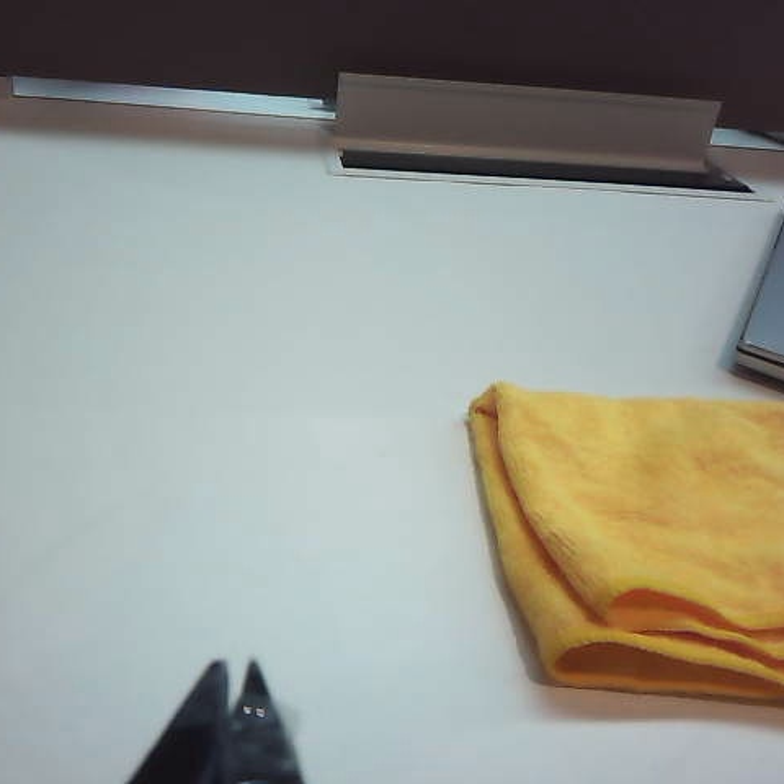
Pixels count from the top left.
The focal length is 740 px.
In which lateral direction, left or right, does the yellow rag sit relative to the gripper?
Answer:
Right.
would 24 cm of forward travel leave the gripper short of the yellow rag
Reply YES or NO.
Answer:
NO.
